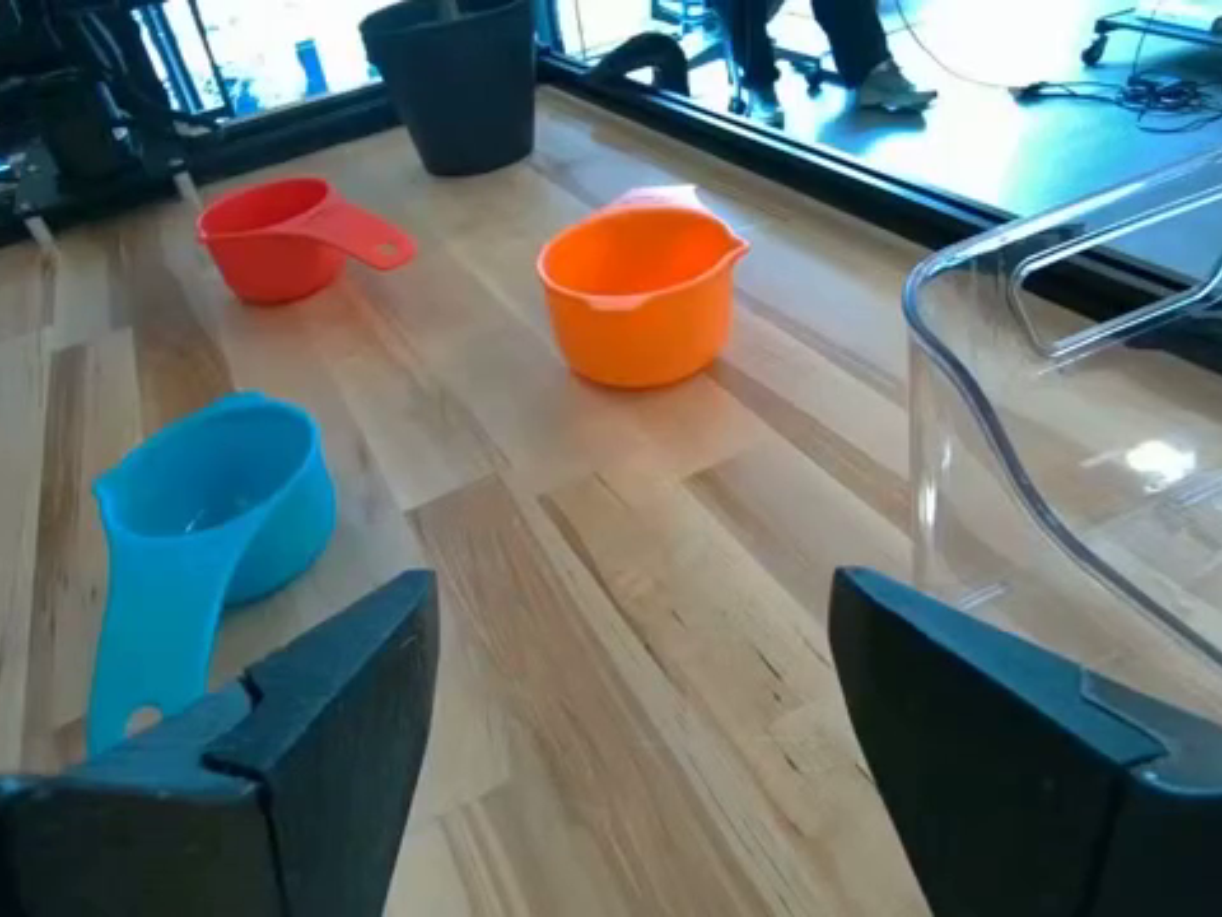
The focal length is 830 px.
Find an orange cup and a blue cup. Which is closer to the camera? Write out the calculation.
Orange cup: at (637, 266), depth ≈ 36.4 cm
Blue cup: at (220, 492), depth ≈ 30.5 cm
Comparison: 30.5 < 36.4
Closer: blue cup
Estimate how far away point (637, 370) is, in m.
0.328
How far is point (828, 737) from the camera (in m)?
0.210
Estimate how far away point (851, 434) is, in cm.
30.0
